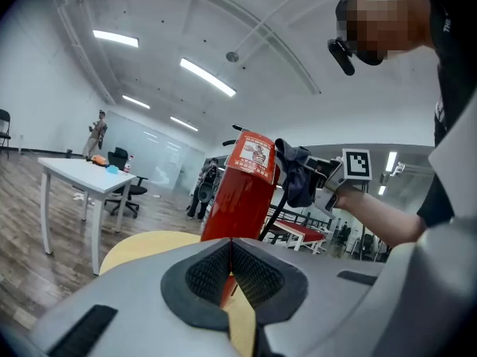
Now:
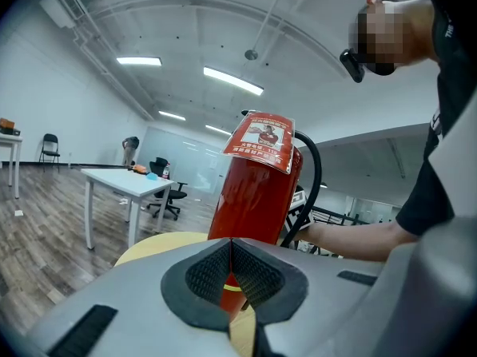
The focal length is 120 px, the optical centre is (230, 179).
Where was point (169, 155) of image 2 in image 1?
[129, 145]
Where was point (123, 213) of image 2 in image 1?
[78, 210]
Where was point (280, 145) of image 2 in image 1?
[267, 163]
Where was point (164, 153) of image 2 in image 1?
[124, 143]
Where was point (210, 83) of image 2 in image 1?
[184, 75]
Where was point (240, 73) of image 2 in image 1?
[215, 71]
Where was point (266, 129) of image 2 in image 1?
[257, 149]
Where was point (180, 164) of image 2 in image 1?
[140, 157]
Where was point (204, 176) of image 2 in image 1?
[163, 170]
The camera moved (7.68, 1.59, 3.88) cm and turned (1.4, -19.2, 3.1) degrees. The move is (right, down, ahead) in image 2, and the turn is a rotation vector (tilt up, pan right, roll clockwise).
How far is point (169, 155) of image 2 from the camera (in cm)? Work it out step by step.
Same point in image 1: (129, 145)
Lens distortion: too large to triangulate
Estimated depth ≈ 565.7 cm
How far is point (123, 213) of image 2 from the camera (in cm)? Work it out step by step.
Same point in image 1: (78, 210)
Lens distortion: too large to triangulate
Estimated depth ≈ 155.6 cm
